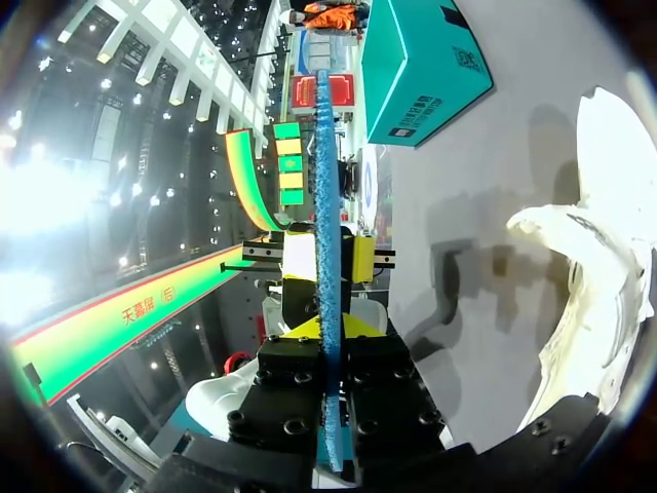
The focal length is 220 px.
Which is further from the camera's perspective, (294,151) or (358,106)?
(294,151)

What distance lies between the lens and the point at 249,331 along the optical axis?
660.3 centimetres

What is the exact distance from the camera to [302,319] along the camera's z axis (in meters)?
0.19

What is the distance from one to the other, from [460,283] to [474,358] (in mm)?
144

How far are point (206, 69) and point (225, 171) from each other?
3.61 metres

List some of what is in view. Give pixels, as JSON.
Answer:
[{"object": "shoe", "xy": [600, 257]}]

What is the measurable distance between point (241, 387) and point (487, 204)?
591mm

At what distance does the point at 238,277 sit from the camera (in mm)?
6844

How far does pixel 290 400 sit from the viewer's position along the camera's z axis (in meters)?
0.06

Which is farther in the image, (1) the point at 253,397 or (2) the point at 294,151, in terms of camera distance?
(2) the point at 294,151

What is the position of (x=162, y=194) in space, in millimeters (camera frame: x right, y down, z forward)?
(-4132, -1012, 4031)

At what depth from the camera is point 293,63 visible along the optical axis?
6275 millimetres

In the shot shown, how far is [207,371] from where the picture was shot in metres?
5.04

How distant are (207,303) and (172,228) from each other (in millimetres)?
2581

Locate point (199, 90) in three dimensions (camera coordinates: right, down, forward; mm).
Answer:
(-3994, -4356, 4515)

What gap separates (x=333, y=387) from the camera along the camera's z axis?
82 millimetres

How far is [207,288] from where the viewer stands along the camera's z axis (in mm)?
5536
